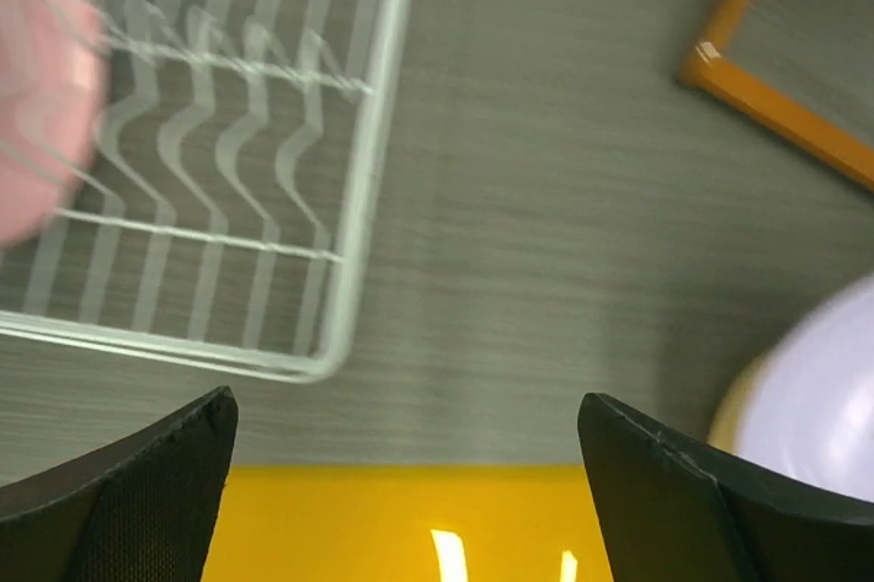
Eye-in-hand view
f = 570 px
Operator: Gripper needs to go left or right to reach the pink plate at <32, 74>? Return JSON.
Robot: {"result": "left"}
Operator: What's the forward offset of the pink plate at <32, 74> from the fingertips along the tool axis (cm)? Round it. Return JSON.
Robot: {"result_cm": 22}
